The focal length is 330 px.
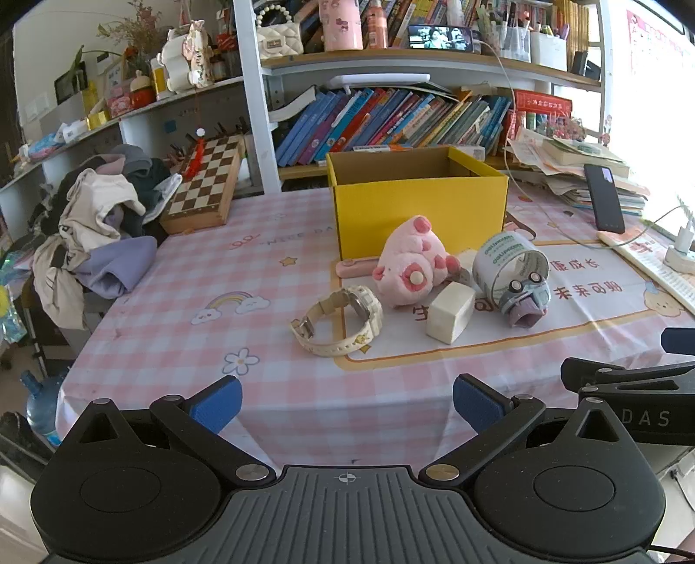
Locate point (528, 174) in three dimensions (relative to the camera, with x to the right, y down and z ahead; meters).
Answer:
(0.473, -0.329, 0.713)

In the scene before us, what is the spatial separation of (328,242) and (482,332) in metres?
0.28

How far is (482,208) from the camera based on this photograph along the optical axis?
38.9cm

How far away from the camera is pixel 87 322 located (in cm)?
52.7

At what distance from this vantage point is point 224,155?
656 millimetres

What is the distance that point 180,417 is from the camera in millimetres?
79

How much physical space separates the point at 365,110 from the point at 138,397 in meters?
0.75

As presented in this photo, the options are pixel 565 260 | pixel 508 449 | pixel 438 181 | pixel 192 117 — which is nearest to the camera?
pixel 508 449

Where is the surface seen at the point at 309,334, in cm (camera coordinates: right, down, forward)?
(-4.0, 3.6, 33.4)

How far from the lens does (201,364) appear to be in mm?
314

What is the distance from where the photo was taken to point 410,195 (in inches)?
14.79

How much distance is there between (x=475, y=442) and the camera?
0.228ft

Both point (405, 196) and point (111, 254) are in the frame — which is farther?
point (111, 254)

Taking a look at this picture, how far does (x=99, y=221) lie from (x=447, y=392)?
0.61 m

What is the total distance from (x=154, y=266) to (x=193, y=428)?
1.757 ft

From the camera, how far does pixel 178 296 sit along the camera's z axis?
42.1cm

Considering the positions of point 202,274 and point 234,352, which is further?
point 202,274

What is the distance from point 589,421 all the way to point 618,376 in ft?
0.19

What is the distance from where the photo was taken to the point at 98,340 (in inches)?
13.91

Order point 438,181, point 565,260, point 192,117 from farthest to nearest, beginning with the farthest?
1. point 192,117
2. point 565,260
3. point 438,181

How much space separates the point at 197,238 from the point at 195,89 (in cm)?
36.0

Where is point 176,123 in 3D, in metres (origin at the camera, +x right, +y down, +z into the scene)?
(-0.566, -0.577, 0.839)

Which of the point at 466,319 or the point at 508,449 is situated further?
the point at 466,319
